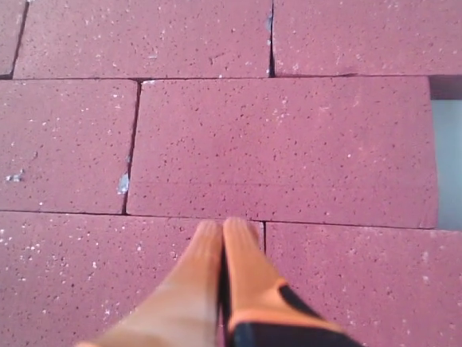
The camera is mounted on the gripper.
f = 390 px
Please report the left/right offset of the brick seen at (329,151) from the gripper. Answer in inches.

Right: 3 inches

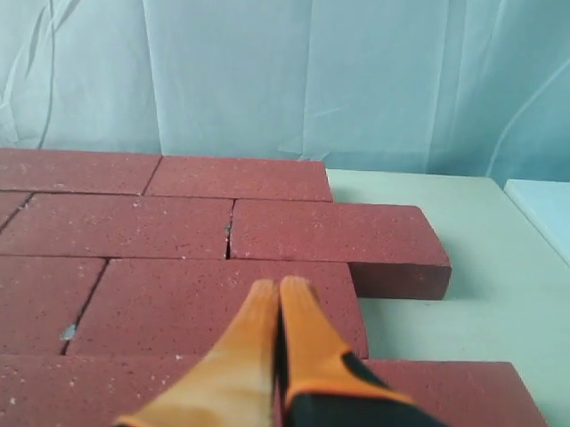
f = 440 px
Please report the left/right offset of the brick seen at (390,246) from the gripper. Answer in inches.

Right: 5 inches

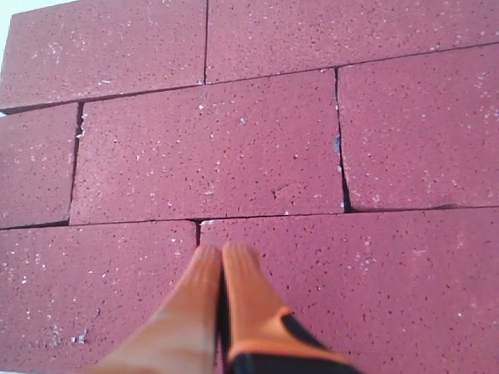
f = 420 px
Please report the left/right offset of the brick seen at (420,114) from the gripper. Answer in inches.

Right: 6 inches

